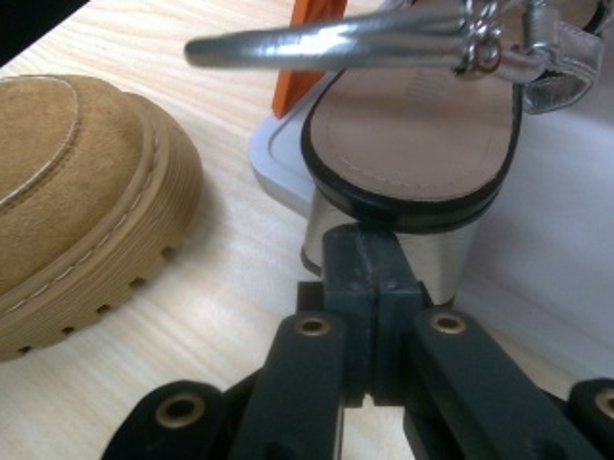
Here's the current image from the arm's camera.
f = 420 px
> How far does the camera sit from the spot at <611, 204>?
16.3 centimetres
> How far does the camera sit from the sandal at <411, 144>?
9.4 centimetres
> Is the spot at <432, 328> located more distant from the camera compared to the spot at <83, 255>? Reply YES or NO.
NO
